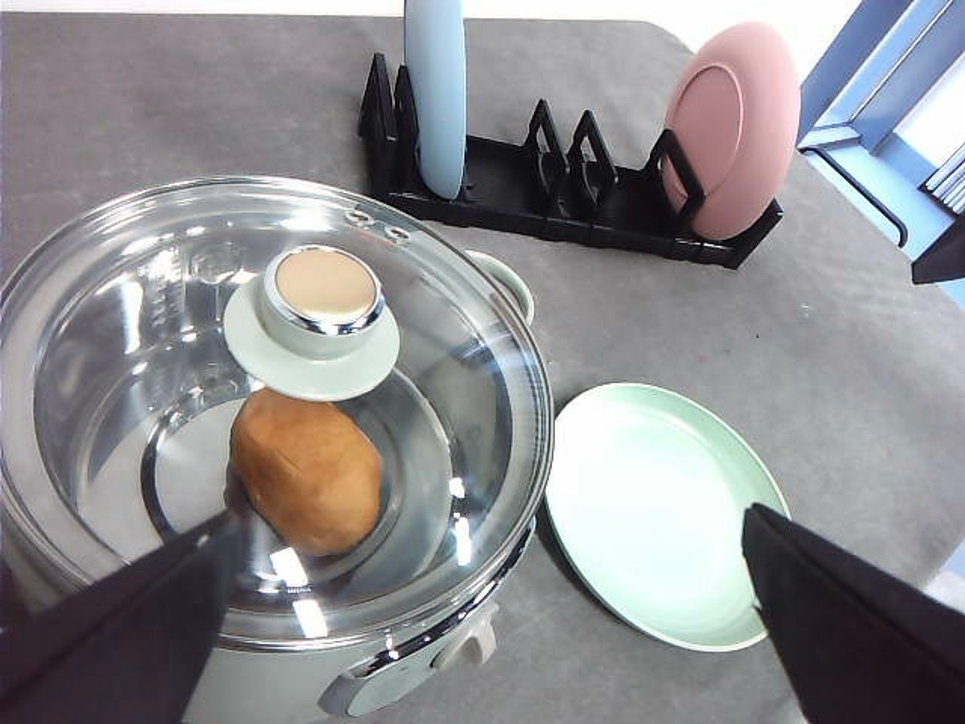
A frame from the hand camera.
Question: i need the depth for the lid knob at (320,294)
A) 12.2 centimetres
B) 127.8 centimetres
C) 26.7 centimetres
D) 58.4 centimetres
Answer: C

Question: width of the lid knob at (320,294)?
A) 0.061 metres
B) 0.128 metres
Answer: A

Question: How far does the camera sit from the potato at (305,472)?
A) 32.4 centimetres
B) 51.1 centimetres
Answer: A

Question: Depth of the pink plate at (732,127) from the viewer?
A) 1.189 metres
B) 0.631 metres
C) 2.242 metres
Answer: B

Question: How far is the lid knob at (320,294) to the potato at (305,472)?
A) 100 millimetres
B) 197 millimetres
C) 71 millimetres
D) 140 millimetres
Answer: A

